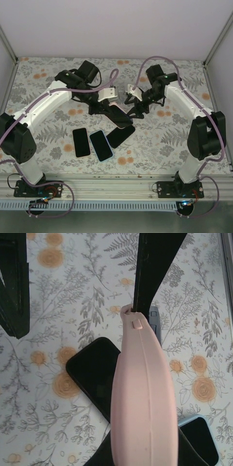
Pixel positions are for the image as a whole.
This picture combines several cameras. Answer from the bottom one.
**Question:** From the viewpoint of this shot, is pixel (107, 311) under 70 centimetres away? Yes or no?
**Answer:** Yes

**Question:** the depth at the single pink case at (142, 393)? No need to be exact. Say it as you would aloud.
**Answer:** Seven centimetres

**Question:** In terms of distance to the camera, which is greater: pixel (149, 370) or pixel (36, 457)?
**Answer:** Pixel (36, 457)

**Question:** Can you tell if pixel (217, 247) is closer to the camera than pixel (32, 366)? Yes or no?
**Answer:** No

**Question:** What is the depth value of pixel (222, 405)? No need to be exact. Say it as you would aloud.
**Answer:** Thirty-one centimetres

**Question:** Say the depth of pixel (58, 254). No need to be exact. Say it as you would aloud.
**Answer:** Thirty-seven centimetres

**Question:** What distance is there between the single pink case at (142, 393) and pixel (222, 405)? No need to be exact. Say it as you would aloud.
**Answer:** Thirty centimetres

